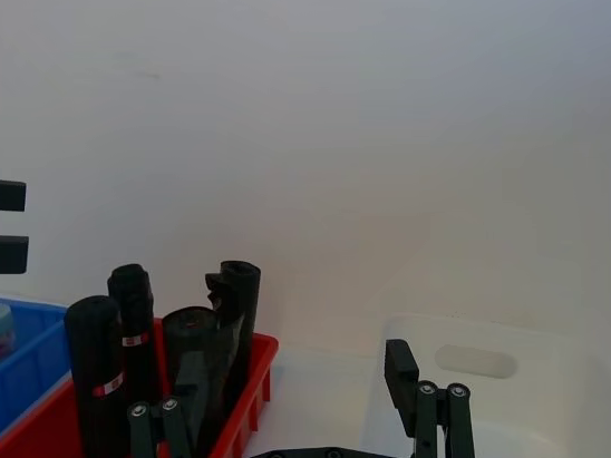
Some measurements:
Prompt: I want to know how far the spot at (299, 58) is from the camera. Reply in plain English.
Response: Looking through the camera, the spot at (299, 58) is about 19.4 inches away.

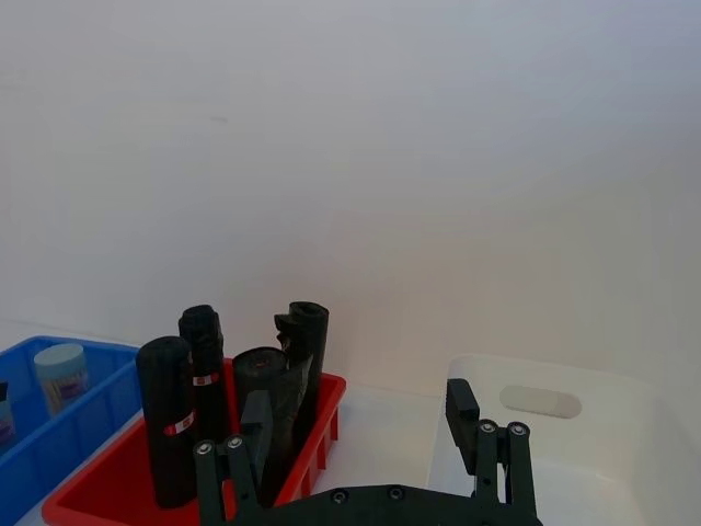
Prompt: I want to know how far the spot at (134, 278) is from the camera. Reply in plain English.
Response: Looking through the camera, the spot at (134, 278) is about 26.3 inches away.

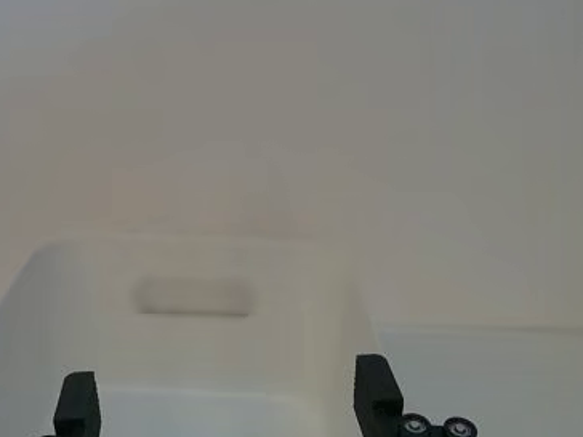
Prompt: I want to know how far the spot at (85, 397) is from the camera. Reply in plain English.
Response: Looking through the camera, the spot at (85, 397) is about 6.1 inches away.

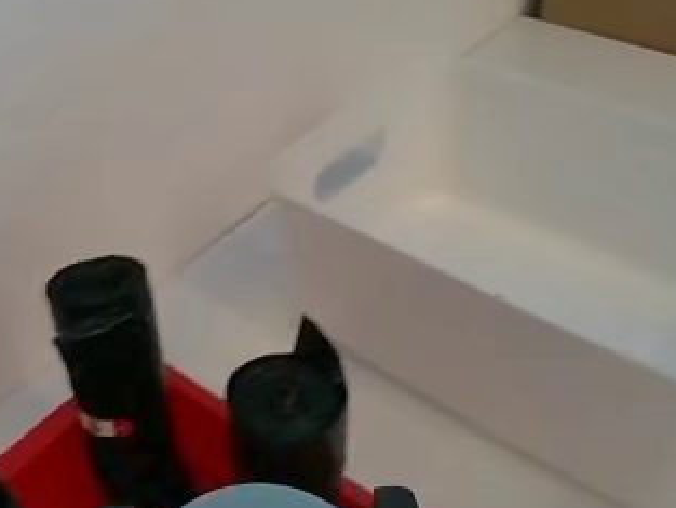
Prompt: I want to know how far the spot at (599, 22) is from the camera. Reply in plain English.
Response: Looking through the camera, the spot at (599, 22) is about 34.5 inches away.

